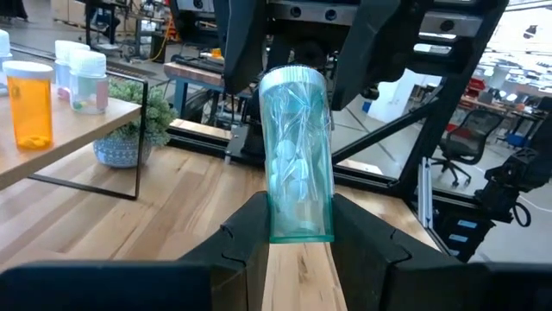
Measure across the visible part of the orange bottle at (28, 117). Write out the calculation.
Real size ~ 6.4 cm
Endpoints: (28, 62), (28, 149)
Apparent size = 149 - 62 = 87 px
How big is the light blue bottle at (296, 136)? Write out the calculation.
Real size ~ 6.7 cm
Endpoints: (291, 65), (304, 241)
Apparent size = sqrt((304 - 291)**2 + (241 - 65)**2) = 176 px
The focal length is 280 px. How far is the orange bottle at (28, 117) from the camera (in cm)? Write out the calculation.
Depth = focal length * real size / apparent size = 280 * 6.4 / 87 = 20.6 cm
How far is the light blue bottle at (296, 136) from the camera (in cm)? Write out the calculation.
Depth = focal length * real size / apparent size = 280 * 6.7 / 176 = 10.7 cm
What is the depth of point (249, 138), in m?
0.619
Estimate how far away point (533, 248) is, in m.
2.404
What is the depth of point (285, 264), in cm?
37.4
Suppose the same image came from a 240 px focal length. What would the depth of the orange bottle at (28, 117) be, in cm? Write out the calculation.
Depth = focal length * real size / apparent size = 240 * 6.4 / 87 = 17.7 cm
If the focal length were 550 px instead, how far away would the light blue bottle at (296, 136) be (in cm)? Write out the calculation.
Depth = focal length * real size / apparent size = 550 * 6.7 / 176 = 20.9 cm
